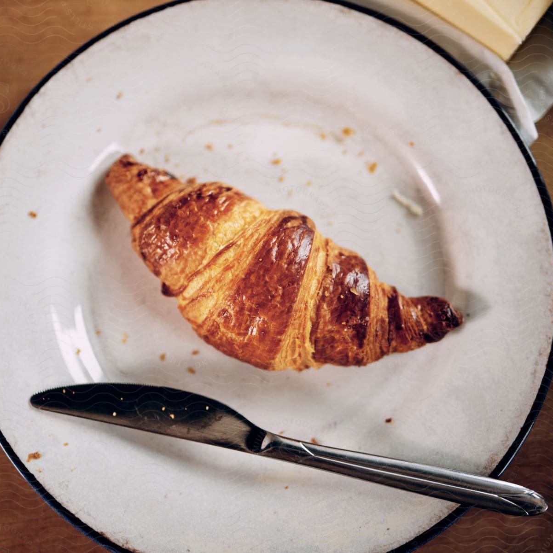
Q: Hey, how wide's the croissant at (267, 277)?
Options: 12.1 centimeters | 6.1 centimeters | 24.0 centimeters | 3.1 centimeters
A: 6.1 centimeters
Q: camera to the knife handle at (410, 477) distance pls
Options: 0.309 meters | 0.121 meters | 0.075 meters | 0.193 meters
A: 0.193 meters
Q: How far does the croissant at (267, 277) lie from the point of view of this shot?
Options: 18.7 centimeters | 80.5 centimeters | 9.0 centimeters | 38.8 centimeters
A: 18.7 centimeters
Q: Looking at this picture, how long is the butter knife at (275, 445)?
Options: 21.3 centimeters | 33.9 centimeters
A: 21.3 centimeters
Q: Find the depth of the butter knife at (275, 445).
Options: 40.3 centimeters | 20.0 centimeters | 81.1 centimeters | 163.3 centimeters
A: 20.0 centimeters
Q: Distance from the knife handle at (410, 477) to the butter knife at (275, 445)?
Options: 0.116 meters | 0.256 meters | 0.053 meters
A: 0.053 meters
